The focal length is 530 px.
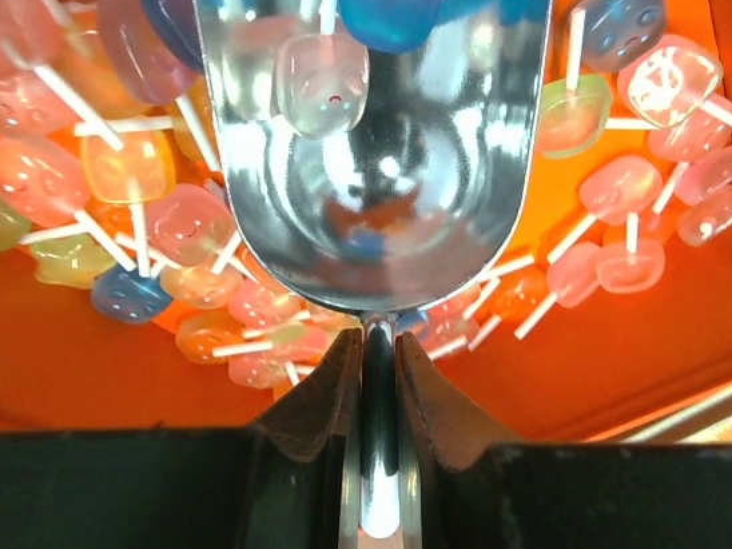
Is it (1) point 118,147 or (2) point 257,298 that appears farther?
(2) point 257,298

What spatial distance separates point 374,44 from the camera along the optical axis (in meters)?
0.099

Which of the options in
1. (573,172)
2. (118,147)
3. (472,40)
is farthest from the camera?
(573,172)

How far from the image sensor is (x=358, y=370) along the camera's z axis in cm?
11.6

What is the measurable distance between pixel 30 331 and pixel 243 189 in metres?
0.081

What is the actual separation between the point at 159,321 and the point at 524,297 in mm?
124

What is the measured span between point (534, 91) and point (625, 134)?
0.062 metres

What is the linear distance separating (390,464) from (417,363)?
0.074ft

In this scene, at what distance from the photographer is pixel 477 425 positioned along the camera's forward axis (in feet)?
0.280

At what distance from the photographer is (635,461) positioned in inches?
1.31

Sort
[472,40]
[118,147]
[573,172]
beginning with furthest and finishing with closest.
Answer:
[573,172]
[118,147]
[472,40]

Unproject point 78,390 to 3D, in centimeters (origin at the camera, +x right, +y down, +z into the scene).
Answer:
(-7.8, 3.2, 14.5)

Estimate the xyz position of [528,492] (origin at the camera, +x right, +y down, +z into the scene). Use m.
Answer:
(0.010, 0.014, 0.033)

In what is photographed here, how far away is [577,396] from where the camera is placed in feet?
0.543

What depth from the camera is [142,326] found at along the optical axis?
0.173m

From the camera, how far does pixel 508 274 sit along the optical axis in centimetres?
17.7

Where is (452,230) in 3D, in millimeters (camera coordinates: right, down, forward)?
(18, -9, 112)

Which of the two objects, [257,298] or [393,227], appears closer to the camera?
[393,227]

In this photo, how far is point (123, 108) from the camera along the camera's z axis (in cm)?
11.7

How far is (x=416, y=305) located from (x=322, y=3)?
0.062 meters

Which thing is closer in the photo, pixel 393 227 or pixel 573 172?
pixel 393 227

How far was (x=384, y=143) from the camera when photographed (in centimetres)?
10.6

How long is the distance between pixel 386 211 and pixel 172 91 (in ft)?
0.170
